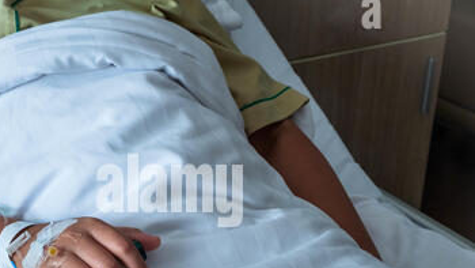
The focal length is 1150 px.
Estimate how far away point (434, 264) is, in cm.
163.3
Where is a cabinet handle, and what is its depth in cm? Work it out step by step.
Pixel: (428, 86)
Opposite edges: (424, 113), (432, 57)
Apparent size = sqrt((432 - 424)**2 + (113 - 57)**2) = 57 px
True size ~ 12.5 cm
Distance from the camera = focal length * true size / apparent size = 1150 * 12.5 / 57 = 252.2 cm
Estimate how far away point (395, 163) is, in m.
2.605
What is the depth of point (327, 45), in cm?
238.2
